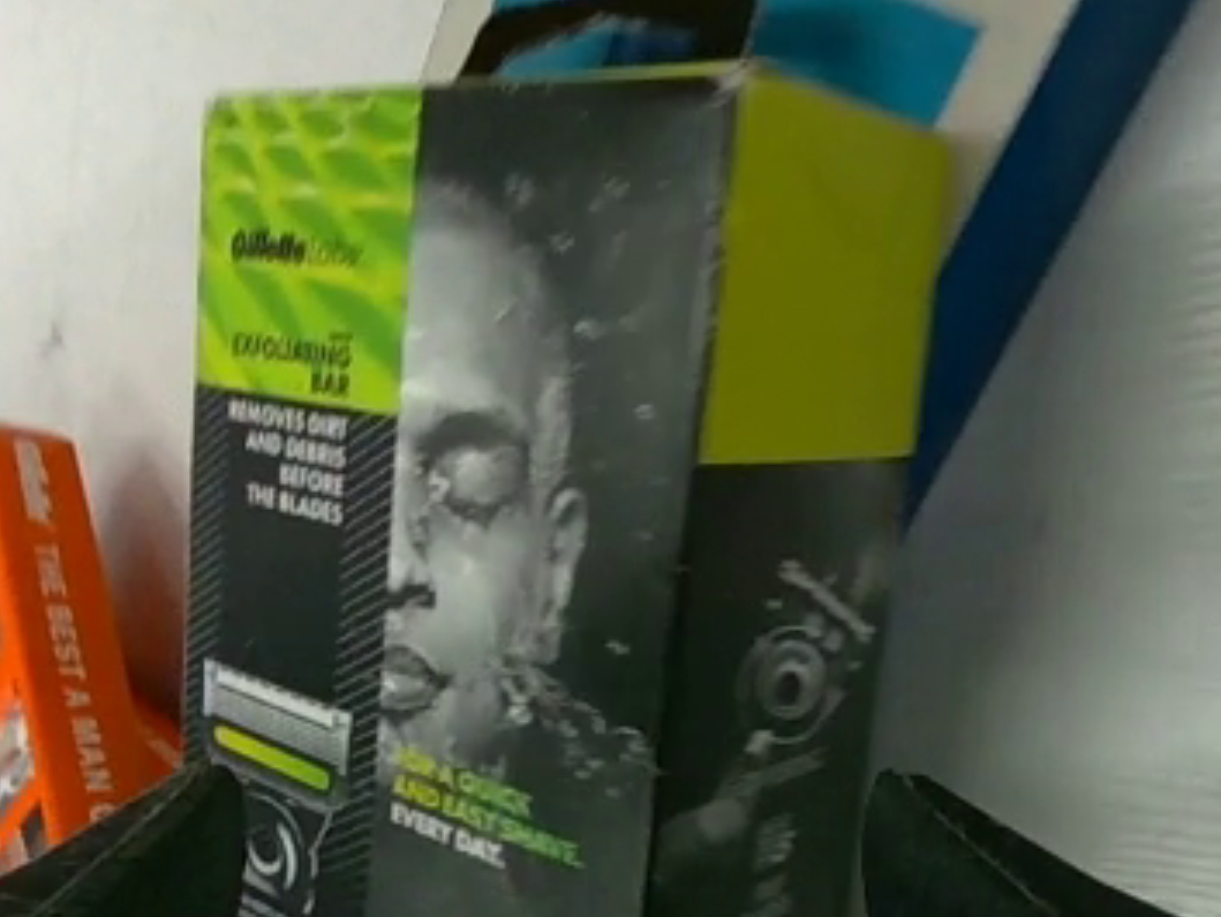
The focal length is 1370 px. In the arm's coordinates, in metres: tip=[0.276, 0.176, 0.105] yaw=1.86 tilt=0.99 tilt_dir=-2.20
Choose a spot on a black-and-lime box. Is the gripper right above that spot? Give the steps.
Black-and-lime box: pixel (565, 351)
Spot straight below the gripper: (637, 745)
Gap right in the picture ~ -0.010 m
Gap up in the picture ~ 0.047 m
Picture right, in the arm's axes = (cos(yaw), sin(yaw)) = (cos(1.86), sin(1.86)) = (-0.285, 0.958)
Picture up, in the arm's axes = (-sin(yaw), cos(yaw)) = (-0.958, -0.285)
Move = gap right * picture right + gap up * picture up = -0.010 * (-0.285, 0.958) + 0.047 * (-0.958, -0.285) = (-0.042, -0.023) m
Target = tip + move = (0.276, 0.176) + (-0.042, -0.023) = (0.234, 0.153) m
Distance to move = sqrt((-0.042)**2 + (-0.023)**2) = 0.048 m
Lined up (within 0.02 m)? 0.048 >= 0.02, so no
